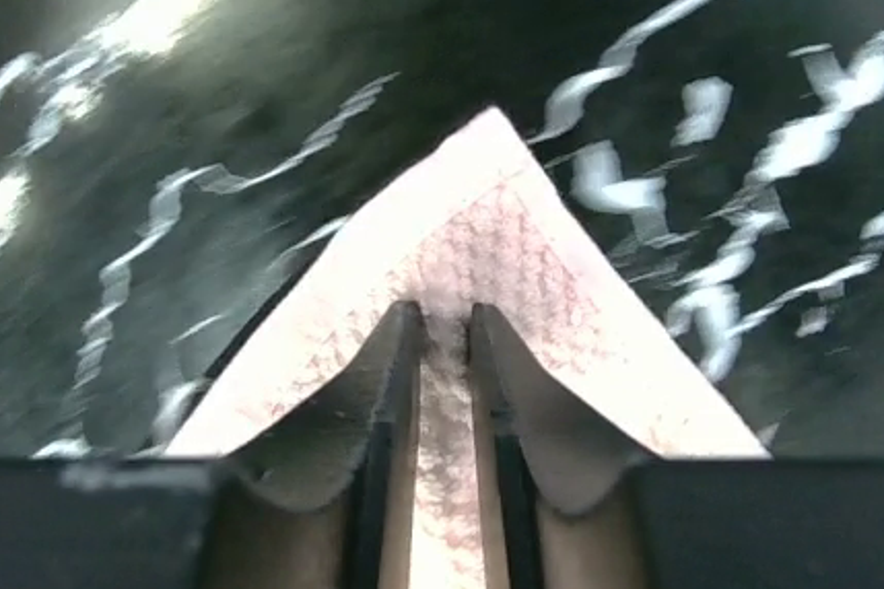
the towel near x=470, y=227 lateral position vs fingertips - 0.005 m right
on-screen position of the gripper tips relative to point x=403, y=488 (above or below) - above
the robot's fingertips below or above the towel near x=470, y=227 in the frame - below
